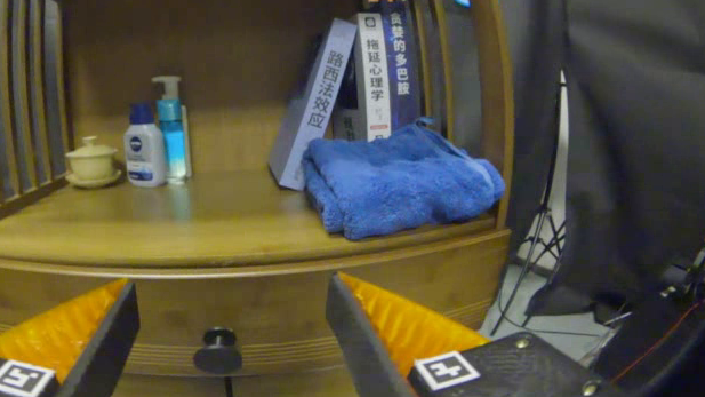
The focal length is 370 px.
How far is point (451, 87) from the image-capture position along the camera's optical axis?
403mm

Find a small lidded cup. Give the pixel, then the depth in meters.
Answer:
(93, 160), 0.433 meters

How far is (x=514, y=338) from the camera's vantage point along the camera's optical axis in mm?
96

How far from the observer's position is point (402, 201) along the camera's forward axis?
310mm

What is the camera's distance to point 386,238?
0.322m

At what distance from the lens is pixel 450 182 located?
0.318 m

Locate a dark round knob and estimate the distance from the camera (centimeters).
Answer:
[217,350], 24.3 centimeters

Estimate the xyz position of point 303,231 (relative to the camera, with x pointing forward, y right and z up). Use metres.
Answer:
(0.340, -0.044, -0.035)

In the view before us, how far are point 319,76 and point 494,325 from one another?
115.6 centimetres

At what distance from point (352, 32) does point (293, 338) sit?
404 mm

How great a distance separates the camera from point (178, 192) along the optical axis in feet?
1.500

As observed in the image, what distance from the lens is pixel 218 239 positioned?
0.311m

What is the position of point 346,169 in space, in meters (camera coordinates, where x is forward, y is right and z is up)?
(0.336, -0.005, 0.029)

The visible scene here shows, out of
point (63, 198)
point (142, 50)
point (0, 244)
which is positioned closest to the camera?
point (0, 244)

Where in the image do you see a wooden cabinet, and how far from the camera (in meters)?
(224, 58), 0.541 meters

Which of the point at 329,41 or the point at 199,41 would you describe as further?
the point at 199,41

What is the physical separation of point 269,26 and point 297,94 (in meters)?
0.155

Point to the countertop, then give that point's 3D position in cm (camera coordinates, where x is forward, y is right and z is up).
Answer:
[191, 220], at (35.5, -16.1, -2.9)

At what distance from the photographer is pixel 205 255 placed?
0.910 ft

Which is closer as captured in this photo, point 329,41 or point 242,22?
point 329,41

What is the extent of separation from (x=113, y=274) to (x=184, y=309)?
0.064m

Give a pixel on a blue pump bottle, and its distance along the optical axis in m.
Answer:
(171, 128), 0.482 m

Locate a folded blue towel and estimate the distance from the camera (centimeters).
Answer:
(402, 177), 31.7 centimeters
